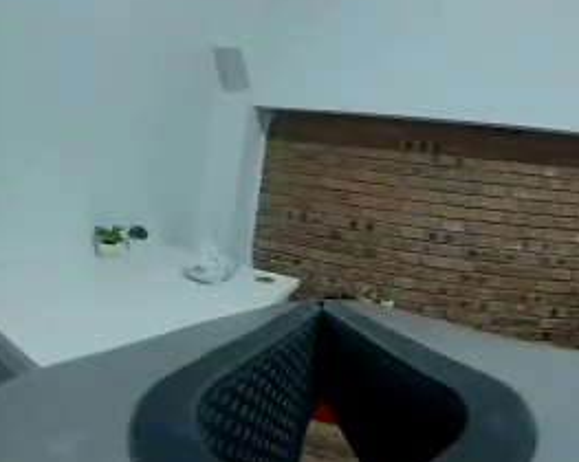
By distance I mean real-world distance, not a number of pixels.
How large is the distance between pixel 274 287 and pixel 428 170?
2.799ft

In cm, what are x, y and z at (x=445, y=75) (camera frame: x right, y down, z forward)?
(64.2, -60.7, 115.7)

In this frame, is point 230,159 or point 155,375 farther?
point 230,159

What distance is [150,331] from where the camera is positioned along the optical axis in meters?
0.653

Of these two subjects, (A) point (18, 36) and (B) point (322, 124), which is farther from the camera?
(B) point (322, 124)

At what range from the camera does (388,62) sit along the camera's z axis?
3.996 feet

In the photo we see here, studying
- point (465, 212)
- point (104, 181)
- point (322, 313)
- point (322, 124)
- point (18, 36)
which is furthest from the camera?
point (322, 124)

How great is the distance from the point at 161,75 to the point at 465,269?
1457mm

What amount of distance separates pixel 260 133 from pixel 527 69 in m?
1.235

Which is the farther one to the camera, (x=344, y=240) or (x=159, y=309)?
(x=344, y=240)

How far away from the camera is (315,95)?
1332 millimetres

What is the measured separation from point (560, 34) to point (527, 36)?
15.8cm

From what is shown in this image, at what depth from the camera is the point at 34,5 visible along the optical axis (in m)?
0.563

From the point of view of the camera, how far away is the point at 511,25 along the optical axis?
40.53 inches

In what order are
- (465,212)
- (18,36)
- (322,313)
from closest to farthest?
1. (322,313)
2. (18,36)
3. (465,212)

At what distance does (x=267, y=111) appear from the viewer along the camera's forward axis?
5.038ft

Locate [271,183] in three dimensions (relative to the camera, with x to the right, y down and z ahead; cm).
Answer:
(-8.7, -22.7, 161.2)

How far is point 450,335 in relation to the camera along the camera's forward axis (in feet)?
0.296

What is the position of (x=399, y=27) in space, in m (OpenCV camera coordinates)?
(0.472, -0.847, 1.178)

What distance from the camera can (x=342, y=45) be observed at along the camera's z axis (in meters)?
1.263

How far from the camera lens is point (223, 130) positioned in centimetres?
144.9

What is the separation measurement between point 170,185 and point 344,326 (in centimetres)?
127.2

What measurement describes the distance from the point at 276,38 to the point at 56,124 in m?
1.025
